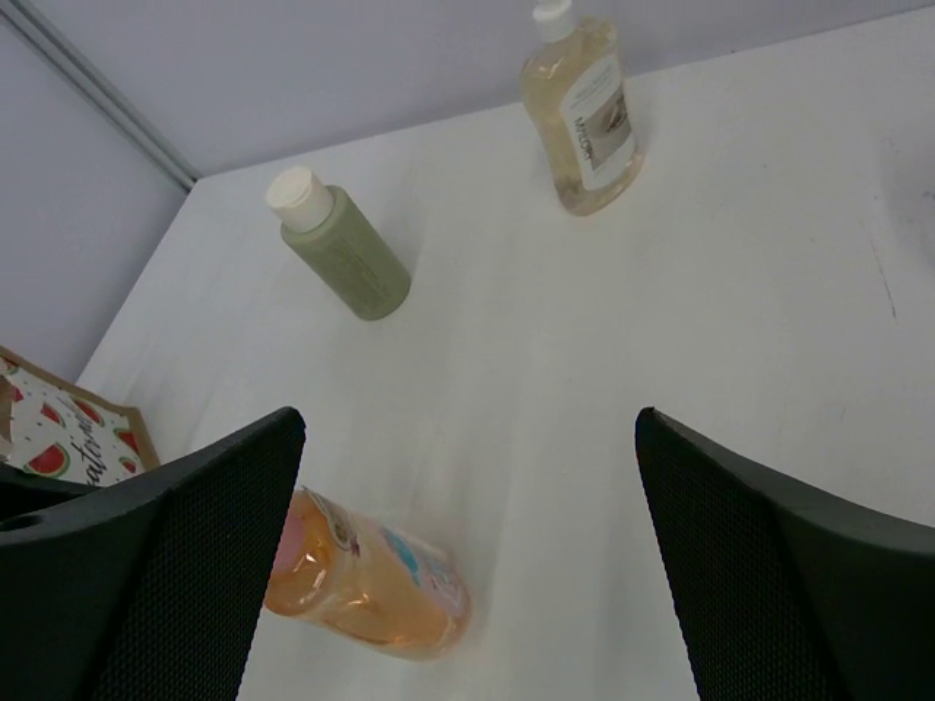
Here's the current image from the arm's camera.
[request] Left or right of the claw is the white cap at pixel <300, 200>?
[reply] left
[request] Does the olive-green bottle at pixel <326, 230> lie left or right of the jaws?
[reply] left
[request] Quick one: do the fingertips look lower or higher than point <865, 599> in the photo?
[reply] higher
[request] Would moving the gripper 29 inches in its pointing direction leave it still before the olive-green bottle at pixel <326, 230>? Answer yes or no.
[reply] no
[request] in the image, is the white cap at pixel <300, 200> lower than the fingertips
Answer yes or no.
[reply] no
